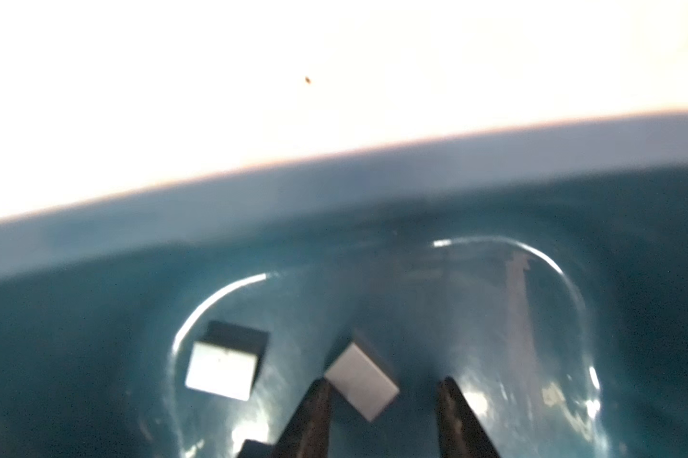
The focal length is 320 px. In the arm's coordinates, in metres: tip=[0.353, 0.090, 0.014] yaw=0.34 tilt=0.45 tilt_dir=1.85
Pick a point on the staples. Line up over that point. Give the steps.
Staples: at (219, 369)
Where the gripper would land: (379, 397)
Gap right in the picture ~ -0.044 m
Gap up in the picture ~ 0.010 m
Picture right, in the arm's axes = (cos(yaw), sin(yaw)) = (cos(0.34), sin(0.34)) = (0.943, 0.333)
Picture up, in the arm's axes = (-sin(yaw), cos(yaw)) = (-0.333, 0.943)
Move = gap right * picture right + gap up * picture up = -0.044 * (0.943, 0.333) + 0.010 * (-0.333, 0.943) = (-0.045, -0.005) m
New position = tip + move = (0.353, 0.090) + (-0.045, -0.005) = (0.308, 0.085) m
Distance to move = sqrt((-0.045)**2 + (-0.005)**2) = 0.045 m
Lined up to begin with (within 0.02 m)? 0.045 >= 0.02, so no
